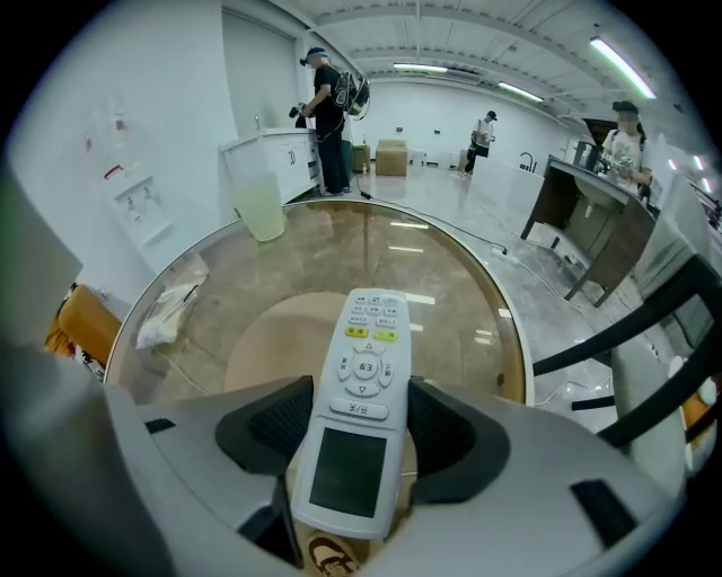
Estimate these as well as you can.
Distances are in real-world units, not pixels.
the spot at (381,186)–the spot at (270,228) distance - 245 centimetres
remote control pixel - (364,394)
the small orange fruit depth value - no small orange fruit visible
